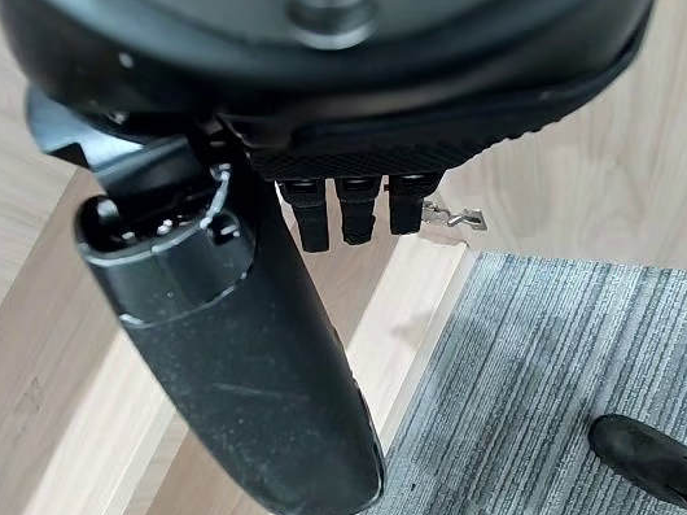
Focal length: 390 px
Q: For this image, determine the depth of the point at (x=493, y=481). (in cm)
A: 56.6 cm.
Q: What is the depth value of the point at (x=389, y=125) in cm?
A: 6.3 cm.
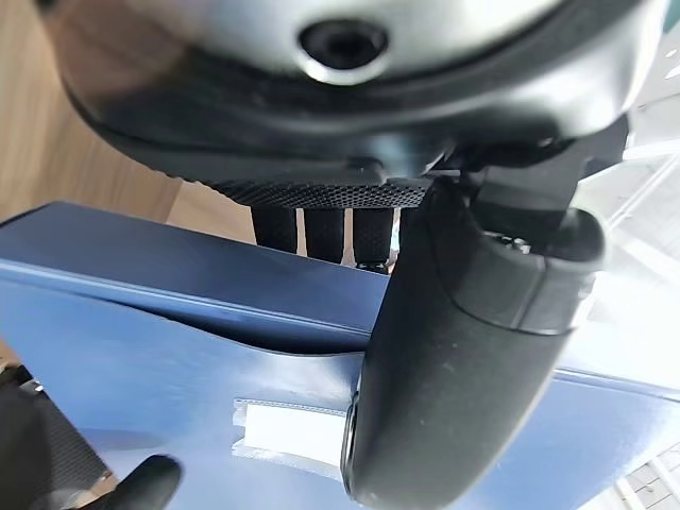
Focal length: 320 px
Q: For this image, determine the depth of the point at (x=391, y=487). (in cm)
A: 9.5 cm.
Q: What is the depth value of the point at (x=120, y=377) in cm?
A: 13.0 cm.
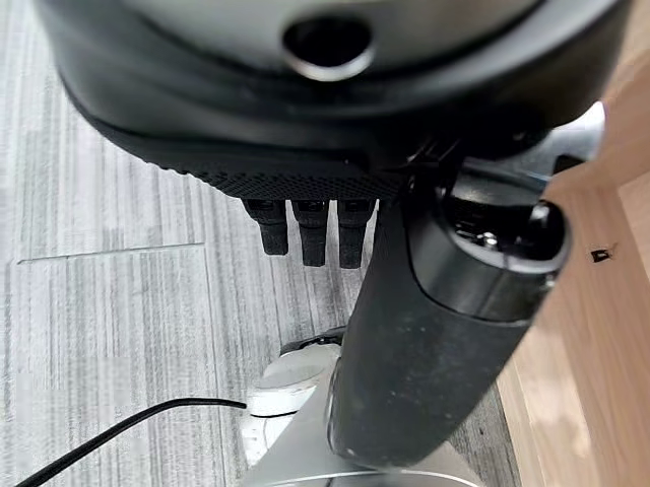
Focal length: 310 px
Q: For this image, determine the depth of the point at (x=123, y=170). (in cm)
A: 62.2 cm.
Q: What is the depth value of the point at (x=260, y=318) in cm?
A: 59.6 cm.
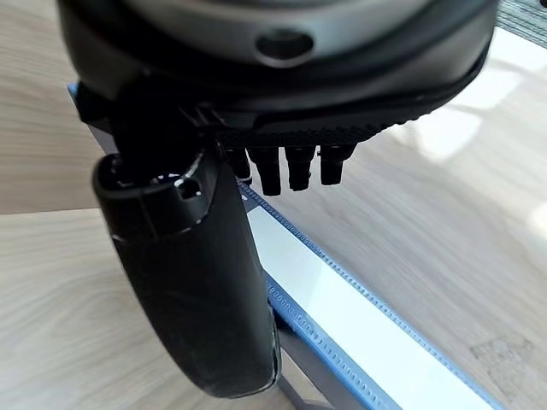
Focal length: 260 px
Q: For this image, determine the depth of the point at (x=155, y=266). (in cm)
A: 6.0 cm.
Q: What is the depth value of the point at (x=70, y=366) in cm?
A: 20.3 cm.
